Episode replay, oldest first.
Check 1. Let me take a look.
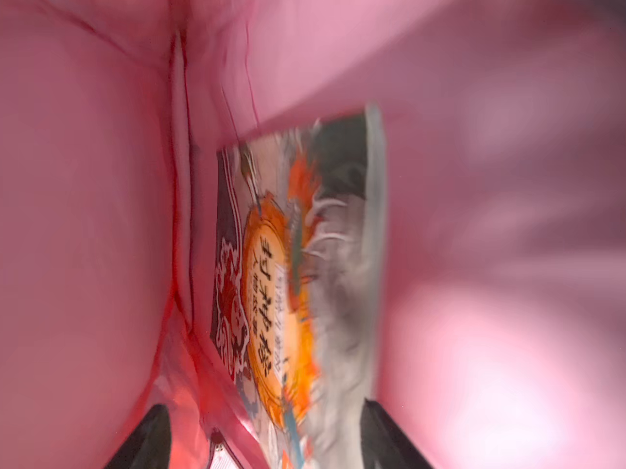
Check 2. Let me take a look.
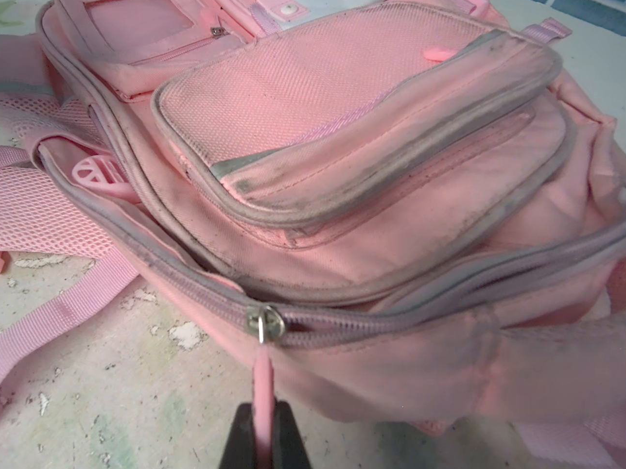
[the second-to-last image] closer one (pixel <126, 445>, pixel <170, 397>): Pixel <126, 445>.
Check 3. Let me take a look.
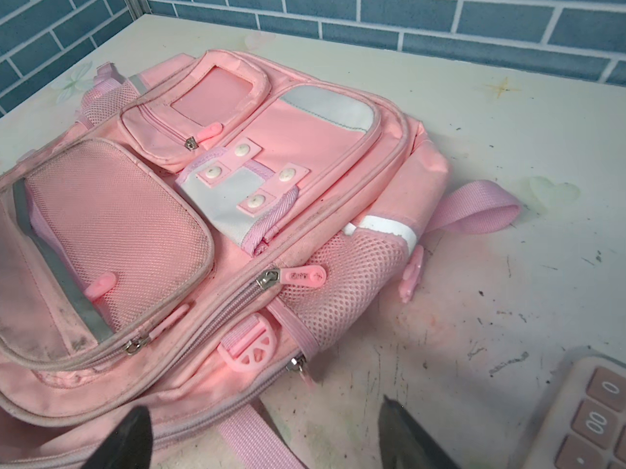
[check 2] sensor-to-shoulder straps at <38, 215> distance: 16.9 cm.
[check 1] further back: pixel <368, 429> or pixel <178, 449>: Pixel <178, 449>.
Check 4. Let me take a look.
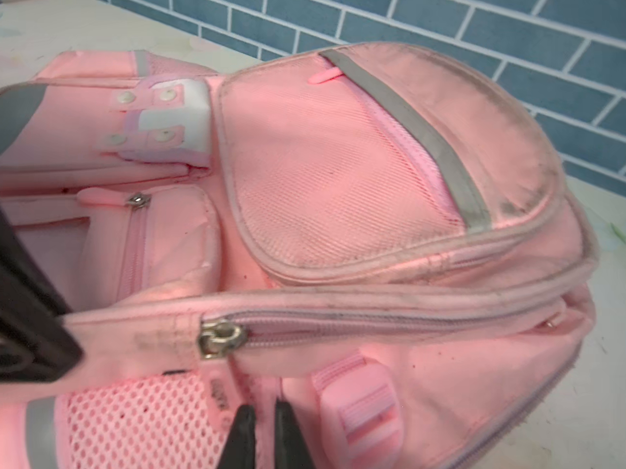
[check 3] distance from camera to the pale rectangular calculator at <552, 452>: 19.7 cm.
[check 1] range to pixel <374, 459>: 8.5 cm.
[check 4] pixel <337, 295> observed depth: 10.8 cm.
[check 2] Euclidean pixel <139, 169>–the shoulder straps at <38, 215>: 7.9 cm.
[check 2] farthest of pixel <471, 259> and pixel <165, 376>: Pixel <165, 376>.
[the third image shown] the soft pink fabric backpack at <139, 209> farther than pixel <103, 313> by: 5.0 cm.
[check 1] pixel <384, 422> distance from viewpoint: 8.5 cm.
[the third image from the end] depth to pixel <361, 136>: 16.4 cm.
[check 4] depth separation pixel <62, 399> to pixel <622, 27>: 31.9 cm.
